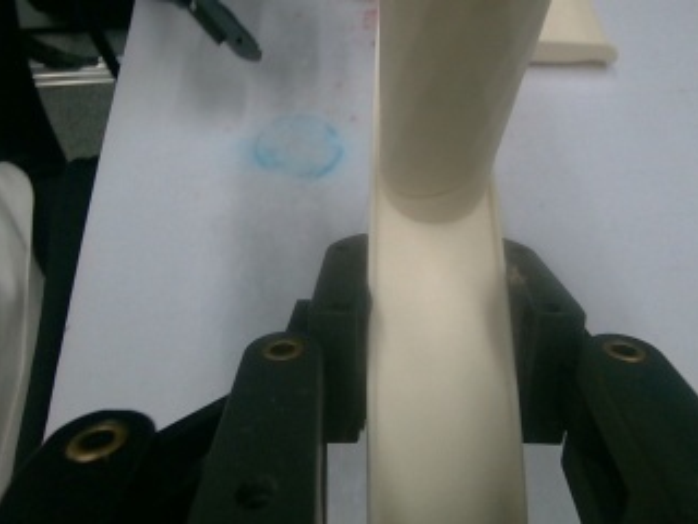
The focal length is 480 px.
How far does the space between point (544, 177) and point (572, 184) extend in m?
0.015

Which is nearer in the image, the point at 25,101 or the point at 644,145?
the point at 644,145

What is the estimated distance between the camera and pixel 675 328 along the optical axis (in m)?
0.203

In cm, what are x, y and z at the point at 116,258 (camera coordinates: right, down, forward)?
(-10.8, -0.2, 23.0)

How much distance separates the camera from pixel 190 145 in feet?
0.867

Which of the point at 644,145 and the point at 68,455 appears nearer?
the point at 68,455

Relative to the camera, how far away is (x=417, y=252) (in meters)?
0.094

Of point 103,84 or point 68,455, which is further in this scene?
point 103,84

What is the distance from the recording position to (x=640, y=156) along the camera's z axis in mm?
253

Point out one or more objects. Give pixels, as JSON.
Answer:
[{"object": "handle", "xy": [461, 88]}]

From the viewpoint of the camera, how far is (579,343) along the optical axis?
7.4 cm

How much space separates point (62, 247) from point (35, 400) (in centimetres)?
9.1

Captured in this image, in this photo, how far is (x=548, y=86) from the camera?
28.2 cm

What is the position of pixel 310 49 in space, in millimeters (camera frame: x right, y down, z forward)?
(-24, -134, 302)

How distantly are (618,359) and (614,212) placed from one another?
19.9 centimetres

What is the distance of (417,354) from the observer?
0.083 m

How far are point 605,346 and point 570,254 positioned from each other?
0.170m

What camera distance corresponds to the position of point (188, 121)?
273 millimetres
